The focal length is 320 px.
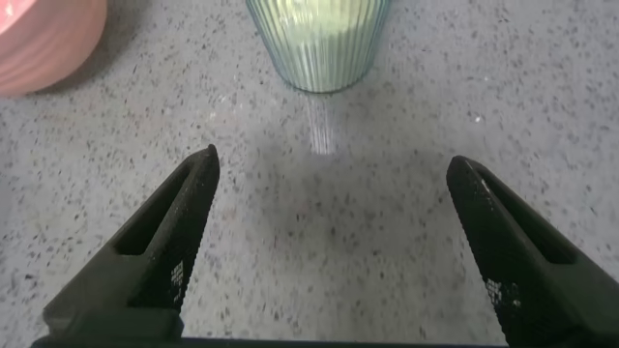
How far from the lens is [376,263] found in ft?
0.589

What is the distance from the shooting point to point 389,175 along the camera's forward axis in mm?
191

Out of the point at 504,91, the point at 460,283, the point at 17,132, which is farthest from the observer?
the point at 17,132

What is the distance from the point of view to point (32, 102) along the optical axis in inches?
8.83

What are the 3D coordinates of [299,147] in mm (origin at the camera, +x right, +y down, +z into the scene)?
(-5, -19, 200)

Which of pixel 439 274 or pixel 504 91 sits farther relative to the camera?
pixel 504 91

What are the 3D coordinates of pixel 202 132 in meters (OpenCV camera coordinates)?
(-0.069, -0.029, 0.207)

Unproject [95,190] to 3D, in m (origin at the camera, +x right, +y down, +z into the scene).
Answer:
(-0.139, 0.009, 0.204)

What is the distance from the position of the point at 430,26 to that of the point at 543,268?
0.189 meters

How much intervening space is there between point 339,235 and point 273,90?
0.105 metres

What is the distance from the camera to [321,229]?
0.612ft

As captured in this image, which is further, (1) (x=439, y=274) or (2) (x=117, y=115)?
(2) (x=117, y=115)

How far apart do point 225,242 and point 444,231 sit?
129 mm

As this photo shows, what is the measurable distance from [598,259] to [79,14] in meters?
0.325

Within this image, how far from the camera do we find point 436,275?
6.90 inches

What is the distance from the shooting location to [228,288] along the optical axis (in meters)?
0.183

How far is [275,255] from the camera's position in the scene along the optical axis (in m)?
0.185

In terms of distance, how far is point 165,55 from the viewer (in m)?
0.224

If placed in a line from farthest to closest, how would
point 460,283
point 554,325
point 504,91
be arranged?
point 504,91
point 460,283
point 554,325

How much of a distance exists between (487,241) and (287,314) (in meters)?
0.121

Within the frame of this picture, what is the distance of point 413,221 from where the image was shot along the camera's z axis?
183mm

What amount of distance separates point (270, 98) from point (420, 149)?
0.334 feet

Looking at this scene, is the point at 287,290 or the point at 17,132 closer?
the point at 287,290
